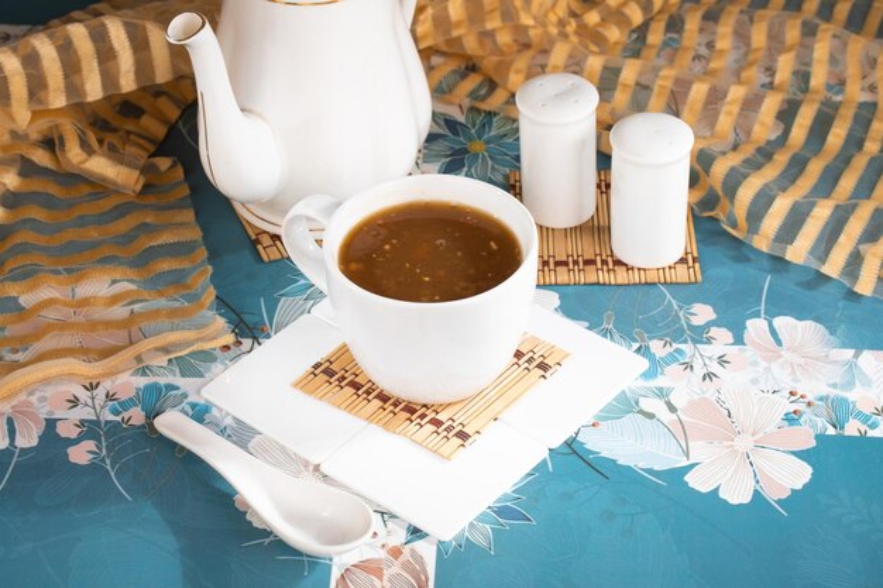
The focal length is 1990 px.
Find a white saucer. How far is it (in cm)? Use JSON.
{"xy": [401, 457], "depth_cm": 94.3}
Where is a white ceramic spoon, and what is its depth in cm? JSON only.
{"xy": [278, 494], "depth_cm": 92.5}
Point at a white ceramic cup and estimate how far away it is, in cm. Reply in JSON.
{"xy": [421, 327], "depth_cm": 90.4}
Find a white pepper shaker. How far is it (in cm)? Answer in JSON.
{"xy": [557, 148], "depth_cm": 104.9}
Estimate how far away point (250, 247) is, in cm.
108.7
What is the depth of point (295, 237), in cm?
96.6
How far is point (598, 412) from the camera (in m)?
0.974
